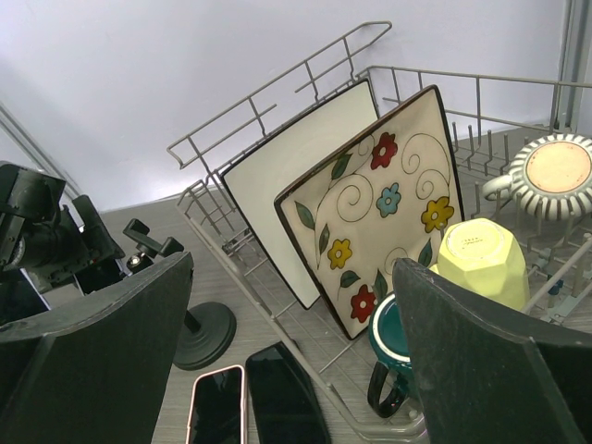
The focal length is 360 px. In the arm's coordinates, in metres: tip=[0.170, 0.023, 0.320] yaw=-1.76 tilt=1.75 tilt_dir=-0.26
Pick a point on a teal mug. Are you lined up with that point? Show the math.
Teal mug: at (385, 328)
Where the gripper would land if it went straight down: (377, 423)
Gap right in the picture: about 0.016 m
Gap up in the picture: about 0.085 m
Picture right, in the arm's axes = (cos(yaw), sin(yaw)) = (cos(-1.76), sin(-1.76)) = (-0.188, -0.982)
Picture up, in the arm's axes = (-sin(yaw), cos(yaw)) = (0.982, -0.188)
Move = gap right * picture right + gap up * picture up = 0.016 * (-0.188, -0.982) + 0.085 * (0.982, -0.188) = (0.080, -0.032) m
Target = tip + move = (0.170, 0.023) + (0.080, -0.032) = (0.250, -0.009) m
Length of the move = sqrt(0.080^2 + (-0.032)^2) = 0.086 m
Lined up (within 0.02 m)? 0.086 >= 0.02, so no
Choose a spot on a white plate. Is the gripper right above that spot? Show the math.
White plate: at (253, 182)
Where the gripper would land if it went straight down: (377, 423)
Gap right in the picture: about -0.082 m
Gap up in the picture: about 0.230 m
Picture right, in the arm's axes = (cos(yaw), sin(yaw)) = (cos(-1.76), sin(-1.76)) = (-0.188, -0.982)
Picture up, in the arm's axes = (-sin(yaw), cos(yaw)) = (0.982, -0.188)
Move = gap right * picture right + gap up * picture up = -0.082 * (-0.188, -0.982) + 0.230 * (0.982, -0.188) = (0.241, 0.037) m
Target = tip + move = (0.170, 0.023) + (0.241, 0.037) = (0.411, 0.060) m
Length of the move = sqrt(0.241^2 + 0.037^2) = 0.244 m
Lined up (within 0.02 m)? 0.244 >= 0.02, so no
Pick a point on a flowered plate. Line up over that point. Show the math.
Flowered plate: at (373, 205)
Where the gripper would land if it went straight down: (377, 423)
Gap right in the picture: about 0.034 m
Gap up in the picture: about 0.198 m
Picture right, in the arm's axes = (cos(yaw), sin(yaw)) = (cos(-1.76), sin(-1.76)) = (-0.188, -0.982)
Picture up, in the arm's axes = (-sin(yaw), cos(yaw)) = (0.982, -0.188)
Move = gap right * picture right + gap up * picture up = 0.034 * (-0.188, -0.982) + 0.198 * (0.982, -0.188) = (0.188, -0.071) m
Target = tip + move = (0.170, 0.023) + (0.188, -0.071) = (0.358, -0.048) m
Length of the move = sqrt(0.188^2 + (-0.071)^2) = 0.201 m
Already lined up (within 0.02 m)? 0.201 >= 0.02, so no
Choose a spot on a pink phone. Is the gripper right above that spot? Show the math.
Pink phone: at (216, 421)
Where the gripper would land if it went straight down: (377, 423)
Gap right in the picture: about -0.212 m
Gap up in the picture: about 0.080 m
Picture right, in the arm's axes = (cos(yaw), sin(yaw)) = (cos(-1.76), sin(-1.76)) = (-0.188, -0.982)
Picture up, in the arm's axes = (-sin(yaw), cos(yaw)) = (0.982, -0.188)
Move = gap right * picture right + gap up * picture up = -0.212 * (-0.188, -0.982) + 0.080 * (0.982, -0.188) = (0.118, 0.193) m
Target = tip + move = (0.170, 0.023) + (0.118, 0.193) = (0.288, 0.216) m
Length of the move = sqrt(0.118^2 + 0.193^2) = 0.226 m
Lined up (within 0.02 m)? 0.226 >= 0.02, so no
